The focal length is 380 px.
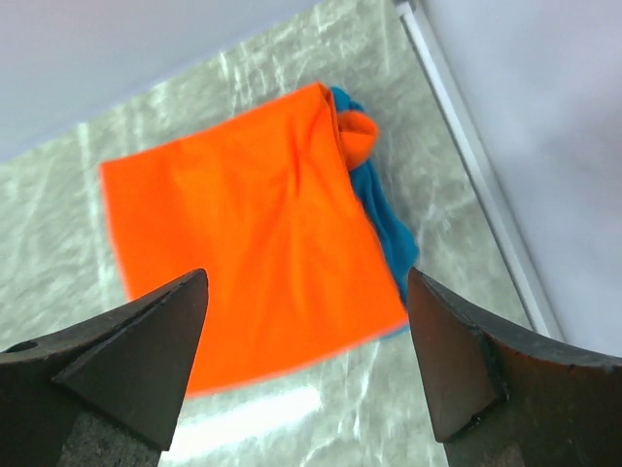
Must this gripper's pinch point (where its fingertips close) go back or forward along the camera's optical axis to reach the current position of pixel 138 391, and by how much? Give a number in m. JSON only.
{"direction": "back", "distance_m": 0.056}

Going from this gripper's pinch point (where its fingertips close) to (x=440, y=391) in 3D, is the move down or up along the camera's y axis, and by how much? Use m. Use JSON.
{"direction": "down", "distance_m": 0.026}

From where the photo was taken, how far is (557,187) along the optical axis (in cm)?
25.1

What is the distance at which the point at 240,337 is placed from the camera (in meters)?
0.300

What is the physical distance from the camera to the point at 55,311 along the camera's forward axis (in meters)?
0.397

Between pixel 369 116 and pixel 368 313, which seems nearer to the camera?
pixel 368 313

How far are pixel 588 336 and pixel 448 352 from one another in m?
0.256

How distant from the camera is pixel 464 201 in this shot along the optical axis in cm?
33.9

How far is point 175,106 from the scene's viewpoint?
0.373 metres

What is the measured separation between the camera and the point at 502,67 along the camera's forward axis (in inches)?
10.39

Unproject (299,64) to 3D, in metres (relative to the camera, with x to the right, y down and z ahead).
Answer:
(-0.018, -0.156, 0.356)

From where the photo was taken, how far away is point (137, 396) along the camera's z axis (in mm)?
93

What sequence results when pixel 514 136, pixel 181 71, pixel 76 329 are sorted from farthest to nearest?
pixel 181 71
pixel 514 136
pixel 76 329

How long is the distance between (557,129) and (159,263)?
0.959 feet

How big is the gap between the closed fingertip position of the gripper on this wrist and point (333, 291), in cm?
13.7

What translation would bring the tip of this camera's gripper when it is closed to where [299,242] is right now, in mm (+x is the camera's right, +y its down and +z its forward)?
(-8, -10, 129)

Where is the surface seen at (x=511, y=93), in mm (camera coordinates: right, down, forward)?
(135, -96, 265)

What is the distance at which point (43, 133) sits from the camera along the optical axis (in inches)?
15.15

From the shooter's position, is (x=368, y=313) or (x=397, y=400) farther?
(x=397, y=400)

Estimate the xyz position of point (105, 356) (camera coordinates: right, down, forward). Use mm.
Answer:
(-45, 26, 79)

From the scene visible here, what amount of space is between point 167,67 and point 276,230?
21.0cm

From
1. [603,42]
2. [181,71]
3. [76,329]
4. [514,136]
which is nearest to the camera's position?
[76,329]

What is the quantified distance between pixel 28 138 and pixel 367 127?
34.4 cm

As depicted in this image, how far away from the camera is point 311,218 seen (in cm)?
27.3

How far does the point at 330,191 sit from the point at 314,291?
0.075 m

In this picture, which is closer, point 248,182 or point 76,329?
point 76,329

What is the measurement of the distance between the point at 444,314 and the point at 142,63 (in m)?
0.357
